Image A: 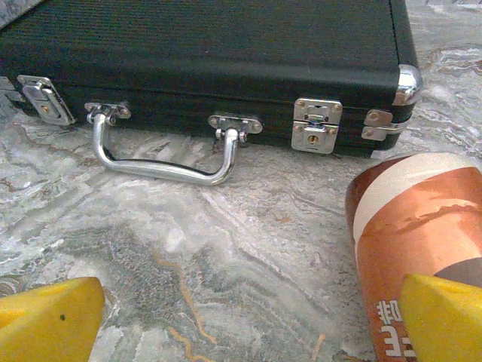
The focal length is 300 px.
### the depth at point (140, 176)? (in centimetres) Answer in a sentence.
I'd say 20.8 centimetres.

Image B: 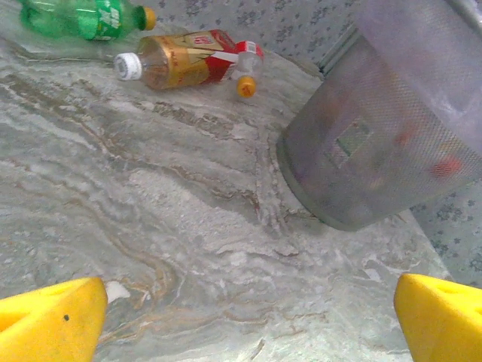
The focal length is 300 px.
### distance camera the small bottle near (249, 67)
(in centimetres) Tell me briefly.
Roughly 47.8 centimetres from the viewpoint.

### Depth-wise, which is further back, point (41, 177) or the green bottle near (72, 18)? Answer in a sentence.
I think the green bottle near (72, 18).

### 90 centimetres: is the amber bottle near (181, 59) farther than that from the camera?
no

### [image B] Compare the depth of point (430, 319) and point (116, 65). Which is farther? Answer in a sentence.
That would be point (116, 65).

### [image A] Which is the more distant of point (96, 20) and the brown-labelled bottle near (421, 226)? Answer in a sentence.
It's point (96, 20).

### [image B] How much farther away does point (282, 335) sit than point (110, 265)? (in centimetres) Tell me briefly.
Roughly 5.3 centimetres farther from the camera.

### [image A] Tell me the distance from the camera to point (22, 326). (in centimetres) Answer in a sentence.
The depth is 6.3 centimetres.

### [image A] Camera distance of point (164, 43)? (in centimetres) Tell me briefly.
Roughly 19.3 centimetres.

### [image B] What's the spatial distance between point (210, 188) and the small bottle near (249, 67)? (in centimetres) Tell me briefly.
Estimated: 23.0 centimetres.

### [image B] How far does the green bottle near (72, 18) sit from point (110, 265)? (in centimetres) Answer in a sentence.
The distance is about 28.3 centimetres.

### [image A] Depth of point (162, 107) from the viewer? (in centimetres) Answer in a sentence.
The depth is 20.0 centimetres.

